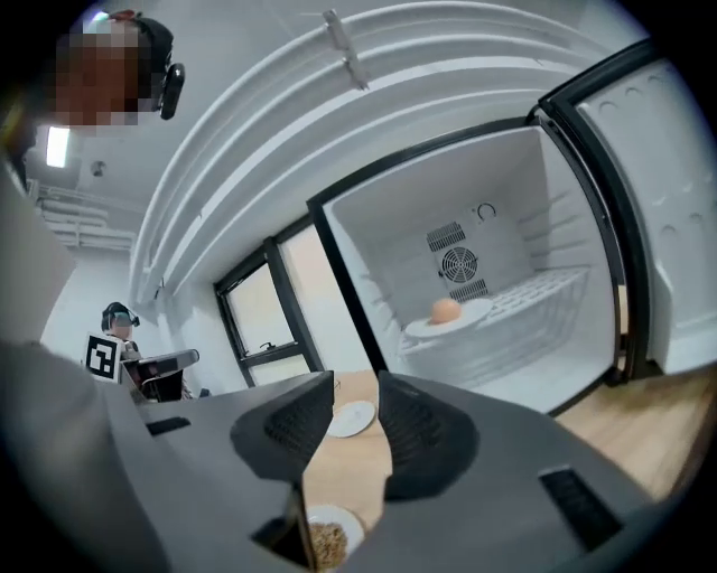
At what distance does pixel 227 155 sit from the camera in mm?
601

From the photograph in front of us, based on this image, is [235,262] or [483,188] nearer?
[483,188]

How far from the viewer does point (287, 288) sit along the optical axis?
1182 mm

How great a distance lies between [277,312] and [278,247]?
1.687 ft

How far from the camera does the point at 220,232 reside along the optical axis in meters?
1.015

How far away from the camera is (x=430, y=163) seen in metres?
0.186

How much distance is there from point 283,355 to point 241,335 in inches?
23.30

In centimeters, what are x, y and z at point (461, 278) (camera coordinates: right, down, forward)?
(23.5, -2.3, 35.5)

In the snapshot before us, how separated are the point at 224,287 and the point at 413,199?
1.817 metres

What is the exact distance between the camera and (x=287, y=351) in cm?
121.7

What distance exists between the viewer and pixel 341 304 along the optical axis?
3.699ft

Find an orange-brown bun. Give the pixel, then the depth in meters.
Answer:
(446, 319), 0.257 meters

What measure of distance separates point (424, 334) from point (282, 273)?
1.175m

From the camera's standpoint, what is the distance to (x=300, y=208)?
1052 mm

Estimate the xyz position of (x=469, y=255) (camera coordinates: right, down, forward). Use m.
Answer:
(0.256, -0.075, 0.345)

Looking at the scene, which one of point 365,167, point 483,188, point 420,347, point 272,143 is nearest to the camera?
point 365,167

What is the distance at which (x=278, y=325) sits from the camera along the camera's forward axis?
127.2 centimetres

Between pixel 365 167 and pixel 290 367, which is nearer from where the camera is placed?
pixel 365 167
